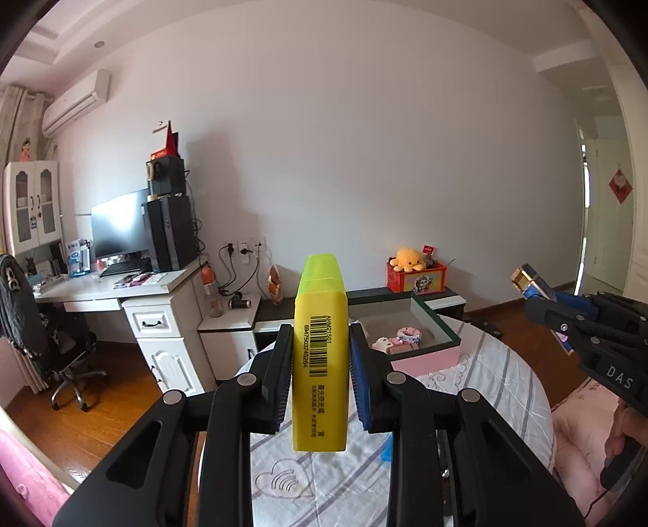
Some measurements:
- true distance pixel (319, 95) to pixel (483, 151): 4 ft
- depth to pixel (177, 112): 4 ft
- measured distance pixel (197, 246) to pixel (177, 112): 3 ft
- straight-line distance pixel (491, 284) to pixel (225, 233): 7 ft
